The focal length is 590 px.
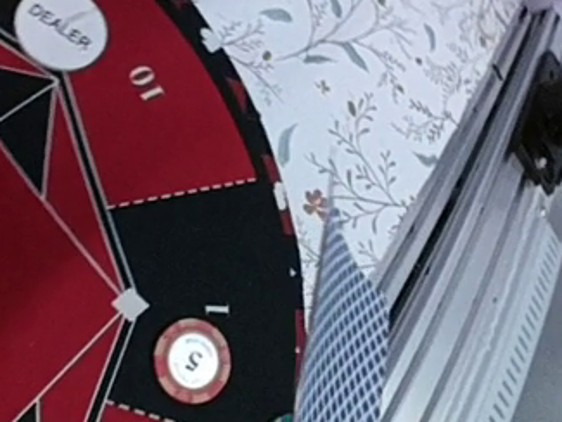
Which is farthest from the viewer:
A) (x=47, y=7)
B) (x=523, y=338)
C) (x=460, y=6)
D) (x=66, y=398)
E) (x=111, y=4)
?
(x=460, y=6)

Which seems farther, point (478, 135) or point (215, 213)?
point (478, 135)

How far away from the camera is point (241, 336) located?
28.7 centimetres

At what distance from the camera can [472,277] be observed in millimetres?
417

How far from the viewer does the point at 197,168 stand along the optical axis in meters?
0.30

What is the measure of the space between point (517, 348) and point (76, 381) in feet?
1.11

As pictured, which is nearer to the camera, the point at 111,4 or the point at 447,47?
the point at 111,4

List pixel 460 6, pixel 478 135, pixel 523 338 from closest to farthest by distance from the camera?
pixel 523 338, pixel 478 135, pixel 460 6

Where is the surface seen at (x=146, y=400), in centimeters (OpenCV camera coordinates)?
(-6.0, 8.4, 24.9)

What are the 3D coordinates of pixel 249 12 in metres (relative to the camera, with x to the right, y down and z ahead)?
(-0.019, -0.122, 0.349)

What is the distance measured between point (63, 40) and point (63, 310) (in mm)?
127

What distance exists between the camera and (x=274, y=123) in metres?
0.34

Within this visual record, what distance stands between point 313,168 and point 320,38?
96 millimetres

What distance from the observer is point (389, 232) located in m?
0.38

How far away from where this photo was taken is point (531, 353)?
0.44 meters

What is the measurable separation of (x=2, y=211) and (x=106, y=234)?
49 millimetres

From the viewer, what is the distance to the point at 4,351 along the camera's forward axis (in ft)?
0.71

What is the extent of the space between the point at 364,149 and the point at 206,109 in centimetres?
11.9

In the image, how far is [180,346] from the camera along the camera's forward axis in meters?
0.26

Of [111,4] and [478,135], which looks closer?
[111,4]

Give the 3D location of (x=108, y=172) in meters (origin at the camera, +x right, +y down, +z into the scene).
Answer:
(-0.080, -0.018, 0.266)

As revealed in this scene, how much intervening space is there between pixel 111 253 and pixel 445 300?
23.7cm

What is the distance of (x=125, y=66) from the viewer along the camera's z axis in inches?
11.18
